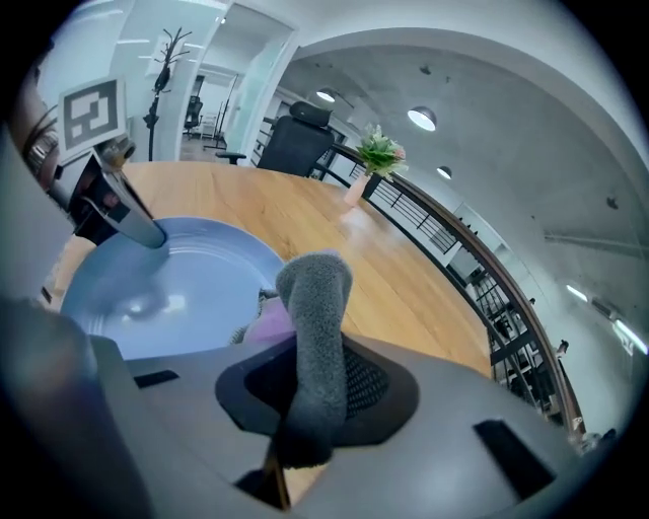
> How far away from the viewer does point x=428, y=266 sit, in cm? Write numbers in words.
Fifty-five centimetres
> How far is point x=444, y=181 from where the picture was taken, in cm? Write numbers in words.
Three hundred ninety-four centimetres
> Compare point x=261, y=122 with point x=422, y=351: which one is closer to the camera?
Point x=422, y=351
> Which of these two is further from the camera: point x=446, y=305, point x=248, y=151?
Point x=248, y=151
